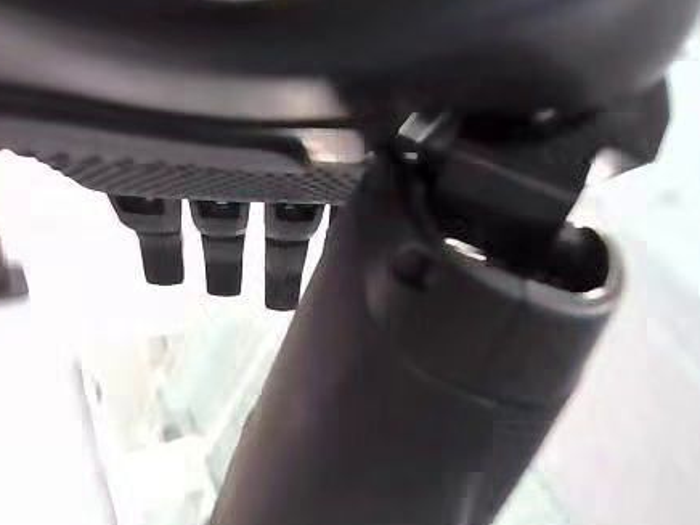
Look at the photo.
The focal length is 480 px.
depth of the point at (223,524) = 3.1 inches
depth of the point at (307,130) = 2.3 inches
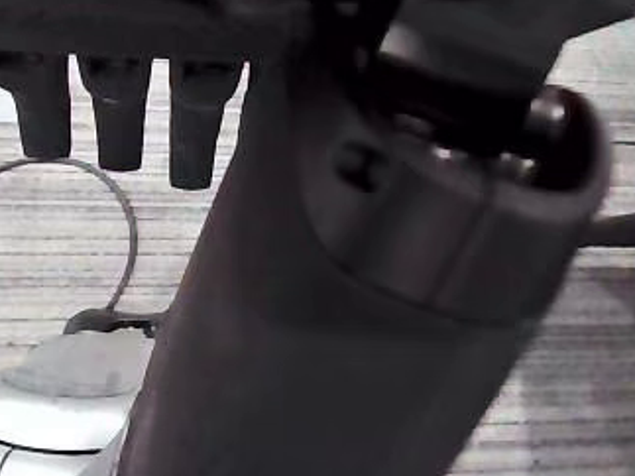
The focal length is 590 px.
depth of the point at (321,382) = 3.3 inches
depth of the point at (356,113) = 2.7 inches
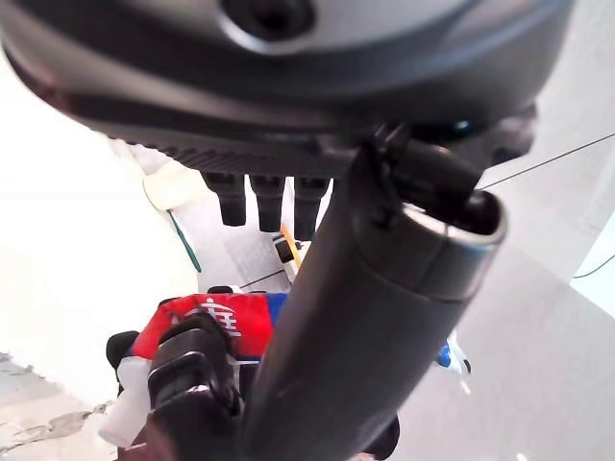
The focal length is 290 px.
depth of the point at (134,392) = 5.1 inches
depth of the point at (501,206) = 2.4 inches
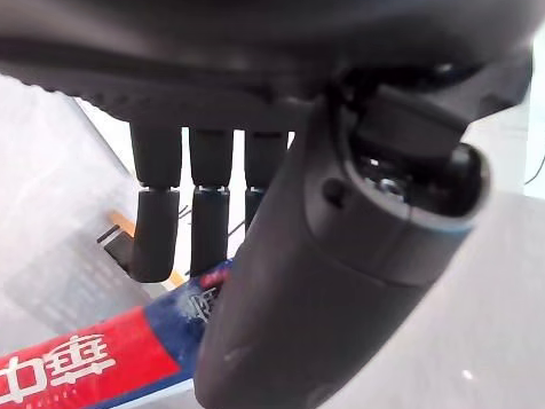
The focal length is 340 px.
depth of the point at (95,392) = 4.5 inches
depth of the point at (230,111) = 2.9 inches
